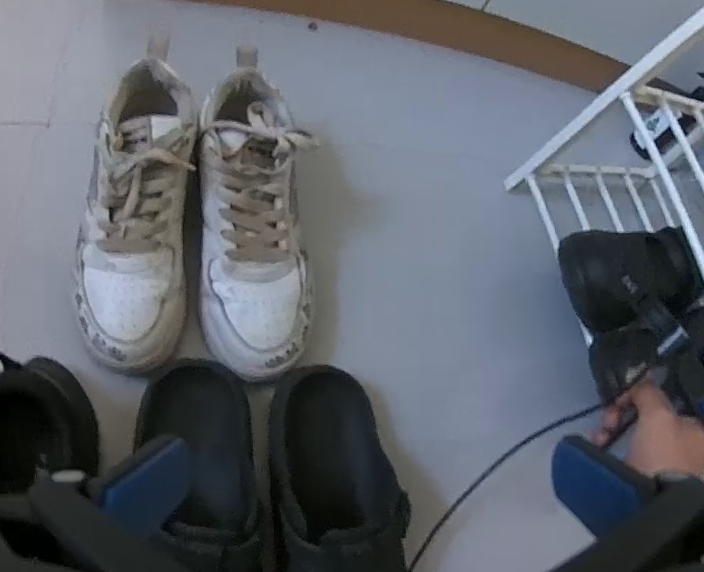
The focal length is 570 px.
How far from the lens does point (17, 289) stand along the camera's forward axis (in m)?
0.453

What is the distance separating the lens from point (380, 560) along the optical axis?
15.65 inches

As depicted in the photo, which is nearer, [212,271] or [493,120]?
[212,271]

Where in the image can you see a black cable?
(488, 472)

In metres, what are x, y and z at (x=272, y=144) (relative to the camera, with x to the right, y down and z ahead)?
(-0.072, -0.126, 0.490)

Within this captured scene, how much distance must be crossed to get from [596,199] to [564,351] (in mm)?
243

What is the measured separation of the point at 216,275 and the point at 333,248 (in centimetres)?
14.6

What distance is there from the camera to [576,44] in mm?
730

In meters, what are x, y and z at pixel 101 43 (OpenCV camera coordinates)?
(-0.301, -0.292, 0.583)

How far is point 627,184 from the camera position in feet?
2.392

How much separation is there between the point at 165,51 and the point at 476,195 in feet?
1.285

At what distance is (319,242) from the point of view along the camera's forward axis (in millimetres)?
572

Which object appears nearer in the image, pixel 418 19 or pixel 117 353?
pixel 117 353

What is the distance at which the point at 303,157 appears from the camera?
1.990ft

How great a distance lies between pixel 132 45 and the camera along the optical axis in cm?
59.5

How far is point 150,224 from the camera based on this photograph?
439mm

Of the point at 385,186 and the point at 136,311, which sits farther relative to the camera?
the point at 385,186

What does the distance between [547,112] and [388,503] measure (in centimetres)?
61.1
